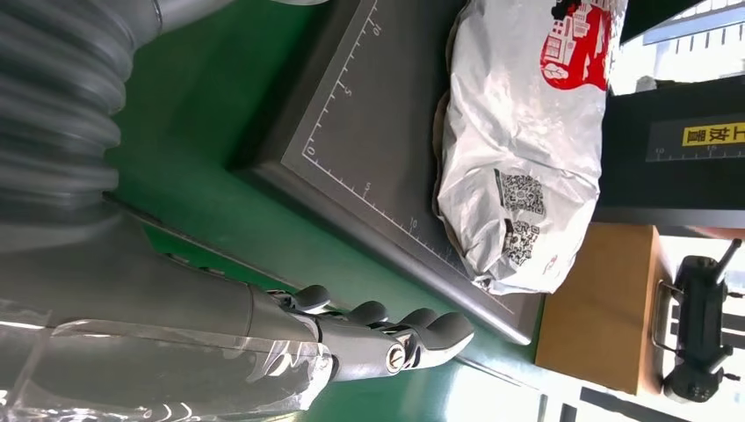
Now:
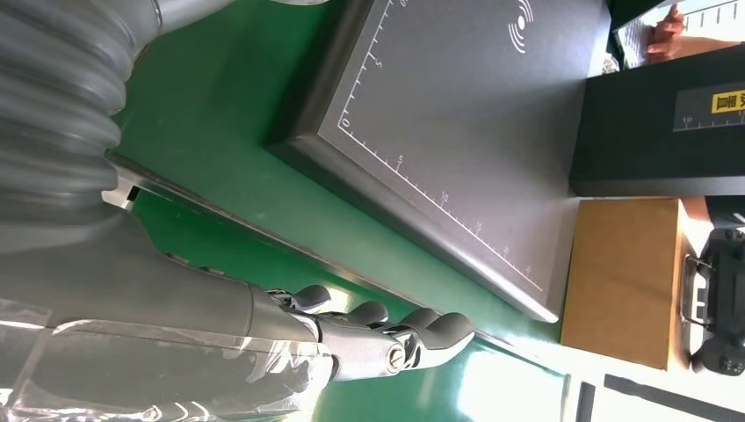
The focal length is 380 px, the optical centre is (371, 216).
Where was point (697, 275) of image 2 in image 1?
[671, 299]
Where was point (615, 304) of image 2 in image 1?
[589, 328]
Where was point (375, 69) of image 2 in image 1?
[344, 98]
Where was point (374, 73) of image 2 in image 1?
[343, 102]
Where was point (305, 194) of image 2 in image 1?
[270, 218]
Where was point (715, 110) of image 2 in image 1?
[686, 143]
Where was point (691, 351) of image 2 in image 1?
[663, 374]
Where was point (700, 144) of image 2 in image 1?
[671, 176]
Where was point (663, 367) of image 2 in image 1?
[633, 391]
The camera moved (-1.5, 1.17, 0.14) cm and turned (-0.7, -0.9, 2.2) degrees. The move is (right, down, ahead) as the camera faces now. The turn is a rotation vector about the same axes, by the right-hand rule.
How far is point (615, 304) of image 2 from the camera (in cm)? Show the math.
Match in image 1: (589, 328)
Lens distortion: small
Corrected for the turn = (589, 328) rotated by (0.7, 0.9, -2.2) degrees = (600, 315)
Shift in x = 600 - 615 = -15 px
Pixels from centre = 600 - 371 = 229 px
Depth = (focal length * move right - pixels from centre * move ahead) / shift = (380 * (-1.5) - 229 * 0.14) / (-15) = (-570 - 32.06) / (-15) = -602.06 / (-15) = 40.1 cm
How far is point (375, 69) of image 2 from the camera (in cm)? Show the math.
Match in image 1: (344, 98)
Lens distortion: small
Corrected for the turn = (344, 98) rotated by (0.7, 0.9, -2.2) degrees = (345, 94)
Shift in x = 345 - 375 = -30 px
Pixels from centre = 345 - 371 = -26 px
Depth = (focal length * move right - pixels from centre * move ahead) / shift = (380 * (-1.5) - (-26) * 0.14) / (-30) = (-570 - (-3.64)) / (-30) = -566.36 / (-30) = 18.9 cm
